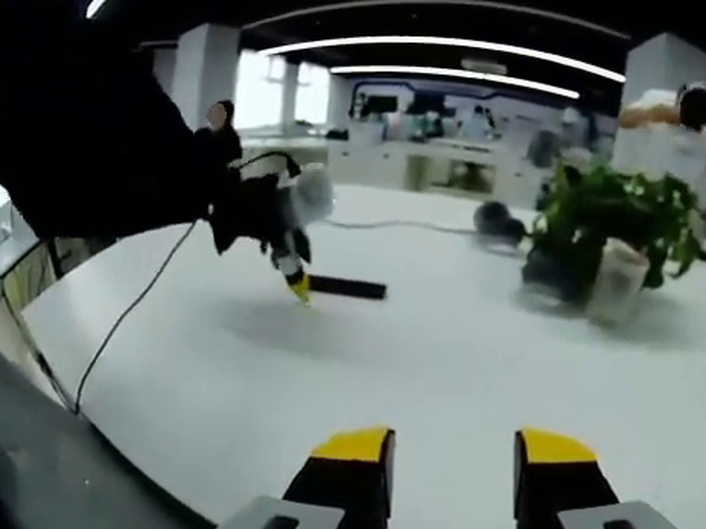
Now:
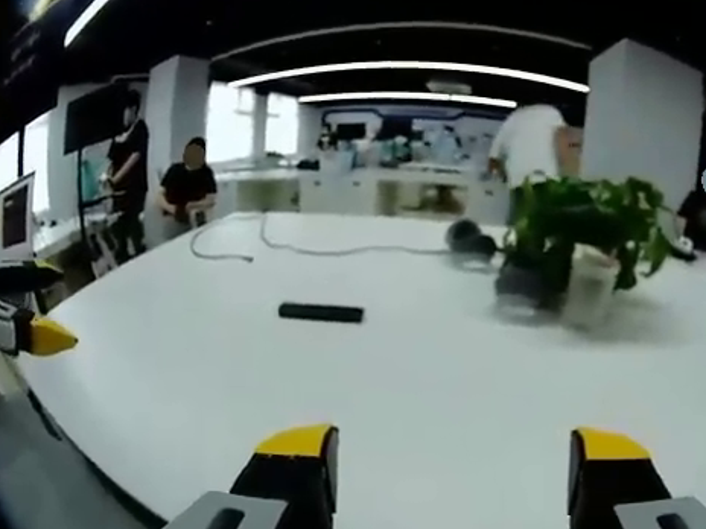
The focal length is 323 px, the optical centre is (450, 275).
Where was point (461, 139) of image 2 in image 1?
[494, 118]
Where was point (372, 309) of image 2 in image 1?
[395, 286]
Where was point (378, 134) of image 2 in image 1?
[409, 108]
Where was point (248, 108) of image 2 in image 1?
[279, 76]
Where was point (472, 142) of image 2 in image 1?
[504, 122]
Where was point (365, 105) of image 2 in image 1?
[398, 79]
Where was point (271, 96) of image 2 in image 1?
[303, 65]
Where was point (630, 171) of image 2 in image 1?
[665, 167]
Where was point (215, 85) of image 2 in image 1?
[245, 53]
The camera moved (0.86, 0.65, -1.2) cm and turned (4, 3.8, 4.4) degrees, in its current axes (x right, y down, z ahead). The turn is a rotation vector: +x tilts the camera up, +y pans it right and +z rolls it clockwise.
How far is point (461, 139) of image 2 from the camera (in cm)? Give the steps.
In image 1: (494, 118)
Lens distortion: too large to triangulate
Estimated depth ≈ 463.7 cm
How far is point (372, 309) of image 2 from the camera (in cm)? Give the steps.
In image 1: (395, 286)
Lens distortion: small
Corrected for the turn = (395, 286) rotated by (-4, -3.8, -4.4) degrees = (374, 314)
Shift in y = 314 − 309 = 5 px, too small to triangulate
Estimated depth ≈ 53.9 cm
